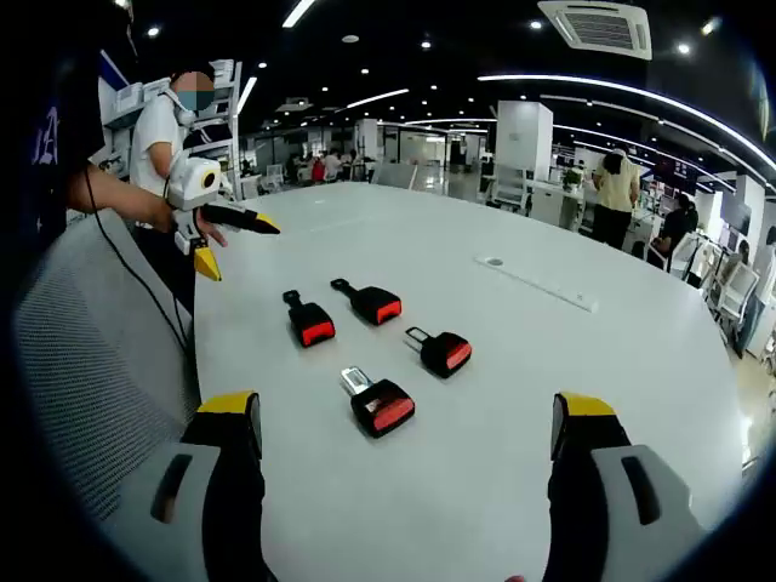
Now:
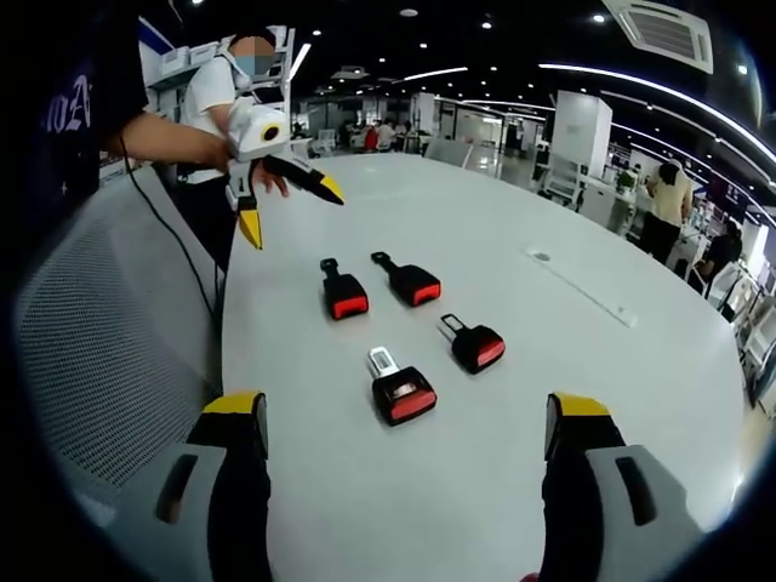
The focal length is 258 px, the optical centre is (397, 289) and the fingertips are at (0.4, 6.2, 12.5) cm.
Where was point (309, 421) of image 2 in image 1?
[295, 444]
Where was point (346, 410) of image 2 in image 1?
[328, 428]
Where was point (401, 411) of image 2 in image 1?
[383, 422]
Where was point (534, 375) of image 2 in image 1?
[505, 371]
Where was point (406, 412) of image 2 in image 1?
[387, 422]
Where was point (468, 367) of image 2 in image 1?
[439, 373]
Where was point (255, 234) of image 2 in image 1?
[213, 267]
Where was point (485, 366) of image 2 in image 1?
[455, 369]
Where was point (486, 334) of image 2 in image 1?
[451, 339]
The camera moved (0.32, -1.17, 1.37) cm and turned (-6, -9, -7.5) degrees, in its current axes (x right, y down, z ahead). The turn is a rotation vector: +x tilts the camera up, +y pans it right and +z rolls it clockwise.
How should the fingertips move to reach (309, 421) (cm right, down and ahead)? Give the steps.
Match in image 1: (295, 444)
Lens distortion: too large to triangulate
Estimated depth ≈ 21.9 cm
Right of the camera ≈ -8.6 cm
Down from the camera ≈ 13.0 cm
Offset = (right, down, depth) - fingertips = (-8.6, 13.0, 21.9) - (0.4, 6.2, 12.5) = (-9.0, 6.8, 9.4) cm
If I closed now, would that point be between the fingertips? no
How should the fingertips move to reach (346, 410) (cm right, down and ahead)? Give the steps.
Match in image 1: (328, 428)
Lens distortion: too large to triangulate
Estimated depth ≈ 23.5 cm
Right of the camera ≈ -5.1 cm
Down from the camera ≈ 12.2 cm
Offset = (right, down, depth) - fingertips = (-5.1, 12.2, 23.5) - (0.4, 6.2, 12.5) = (-5.5, 6.0, 11.0) cm
If I closed now, would that point be between the fingertips? no
